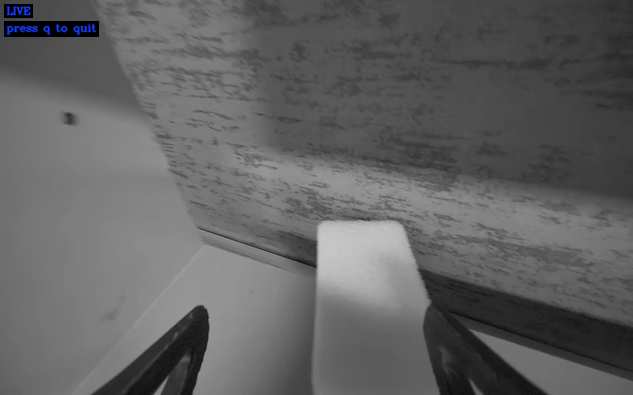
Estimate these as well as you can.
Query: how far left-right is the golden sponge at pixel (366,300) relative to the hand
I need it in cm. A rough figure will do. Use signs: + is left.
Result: -4
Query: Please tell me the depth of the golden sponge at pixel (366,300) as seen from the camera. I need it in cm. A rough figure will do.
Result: 14
